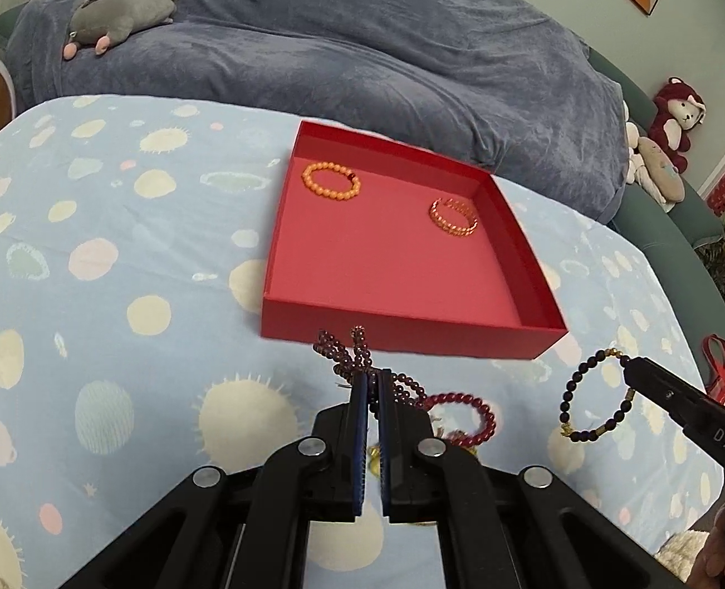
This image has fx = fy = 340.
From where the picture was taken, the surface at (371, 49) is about 95.0 cm away.
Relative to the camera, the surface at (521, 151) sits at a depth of 89.0 cm.
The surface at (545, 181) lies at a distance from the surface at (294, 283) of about 99.7 cm.
